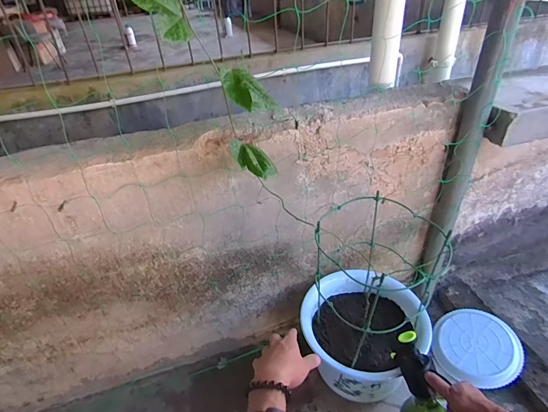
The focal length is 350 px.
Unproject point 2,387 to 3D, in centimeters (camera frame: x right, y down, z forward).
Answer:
(-75.0, 50.1, 95.9)

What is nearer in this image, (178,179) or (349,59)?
(178,179)

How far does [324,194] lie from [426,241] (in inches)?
17.94

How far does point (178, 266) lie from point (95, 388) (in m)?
0.527

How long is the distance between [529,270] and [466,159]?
0.786 metres

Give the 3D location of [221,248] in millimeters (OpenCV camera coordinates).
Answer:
(-139, 112, 917)

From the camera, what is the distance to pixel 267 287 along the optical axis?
105.3 centimetres

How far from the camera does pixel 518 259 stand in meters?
1.390

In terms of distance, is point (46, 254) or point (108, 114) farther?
point (108, 114)

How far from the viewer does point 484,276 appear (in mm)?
1336

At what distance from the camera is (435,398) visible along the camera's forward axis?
752 mm

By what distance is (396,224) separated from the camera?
1080mm

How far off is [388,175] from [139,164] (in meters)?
0.638

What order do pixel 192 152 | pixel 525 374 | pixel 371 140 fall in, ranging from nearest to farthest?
1. pixel 192 152
2. pixel 371 140
3. pixel 525 374

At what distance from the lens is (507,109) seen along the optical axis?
0.860 metres

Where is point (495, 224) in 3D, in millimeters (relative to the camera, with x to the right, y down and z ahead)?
(798, 66, 1248)

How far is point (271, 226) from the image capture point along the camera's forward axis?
0.932 metres

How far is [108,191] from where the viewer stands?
73.2 centimetres

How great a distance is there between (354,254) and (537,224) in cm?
81.1

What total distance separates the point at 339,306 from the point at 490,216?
0.638 meters

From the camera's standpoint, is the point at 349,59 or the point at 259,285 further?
the point at 349,59

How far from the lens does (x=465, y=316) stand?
1125mm

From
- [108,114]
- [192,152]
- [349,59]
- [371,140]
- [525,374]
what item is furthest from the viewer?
[349,59]
